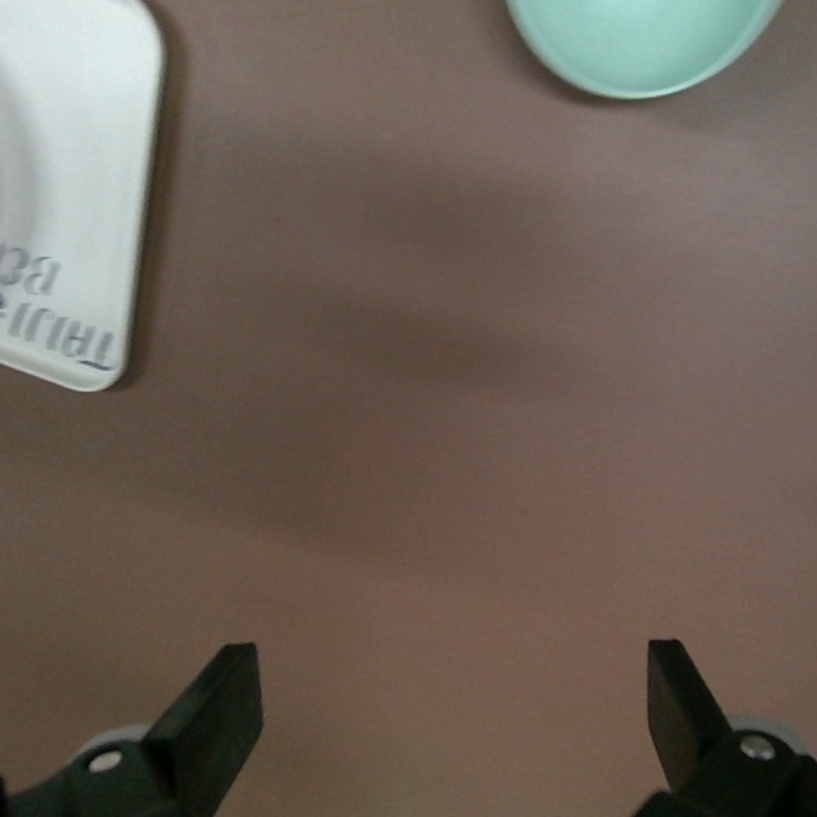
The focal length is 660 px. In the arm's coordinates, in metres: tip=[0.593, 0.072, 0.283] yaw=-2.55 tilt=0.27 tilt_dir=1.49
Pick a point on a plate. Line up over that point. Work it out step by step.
Plate: pixel (622, 50)
Going straight down, the gripper lands at: (550, 365)
Error right in the image ≈ 0.037 m
Error up in the image ≈ 0.180 m
Image right, in the arm's axes = (cos(yaw), sin(yaw)) = (cos(-2.55), sin(-2.55)) = (-0.830, -0.558)
Image up, in the arm's axes = (-sin(yaw), cos(yaw)) = (0.558, -0.830)
Move = error right × image right + error up × image up = 0.037 × (-0.830, -0.558) + 0.180 × (0.558, -0.830) = (0.070, -0.170) m
Target = tip + move = (0.593, 0.072) + (0.070, -0.170) = (0.663, -0.098) m
Length of the move = √(0.070² + (-0.170)²) = 0.184 m
Lined up to begin with (within 0.02 m)? 0.184 ≥ 0.02, so no
